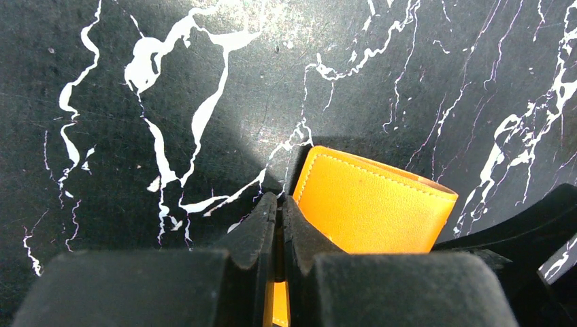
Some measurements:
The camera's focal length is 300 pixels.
### How far do you reckon point (x=555, y=263) is from point (x=454, y=212)? (in millimeters)
200 millimetres

### Camera distance of point (x=129, y=248)? (in millimeters)
134 millimetres

### How much distance separates the camera from point (x=28, y=308)? (in millimeters)
30 millimetres

### point (x=555, y=263) further than 700 millimetres from cam
Answer yes or no.
no

### Would you say point (x=411, y=152) or point (x=211, y=74) is farther from the camera?
point (x=411, y=152)

### What distance separates point (x=454, y=212) from the camera? (in millimeters)
209 millimetres

